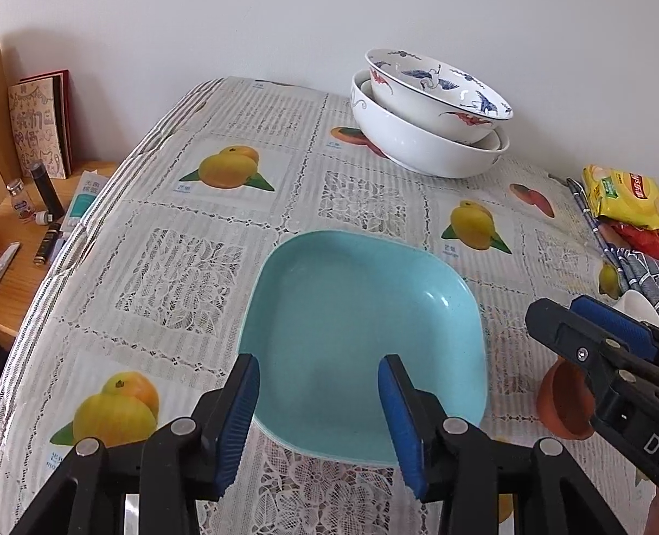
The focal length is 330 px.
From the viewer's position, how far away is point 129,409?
0.159 m

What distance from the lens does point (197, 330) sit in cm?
20.0

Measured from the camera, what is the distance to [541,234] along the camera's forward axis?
34.0cm

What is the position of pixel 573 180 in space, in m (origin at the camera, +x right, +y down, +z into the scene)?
(0.436, -0.160, 0.466)

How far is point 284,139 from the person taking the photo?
34.4 cm

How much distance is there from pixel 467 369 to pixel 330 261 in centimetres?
11.6

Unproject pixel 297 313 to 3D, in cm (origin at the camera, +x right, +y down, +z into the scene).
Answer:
(-2.0, 2.9, 21.1)

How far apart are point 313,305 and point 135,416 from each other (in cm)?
13.4

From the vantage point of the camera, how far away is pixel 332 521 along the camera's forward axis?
0.481ft

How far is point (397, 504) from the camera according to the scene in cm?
15.9

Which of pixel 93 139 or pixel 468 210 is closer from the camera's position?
pixel 468 210

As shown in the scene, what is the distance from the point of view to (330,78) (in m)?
0.433

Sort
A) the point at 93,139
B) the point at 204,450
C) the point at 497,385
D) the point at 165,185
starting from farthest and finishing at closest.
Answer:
1. the point at 93,139
2. the point at 165,185
3. the point at 497,385
4. the point at 204,450

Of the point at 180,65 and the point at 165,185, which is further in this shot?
the point at 180,65

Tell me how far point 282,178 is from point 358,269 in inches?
5.00

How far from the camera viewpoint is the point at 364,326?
21.8cm

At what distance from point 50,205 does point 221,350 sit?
1.528 ft

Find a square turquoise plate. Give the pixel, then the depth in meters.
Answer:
(362, 330), 0.216 meters

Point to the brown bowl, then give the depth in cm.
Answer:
[563, 401], 19.9 cm
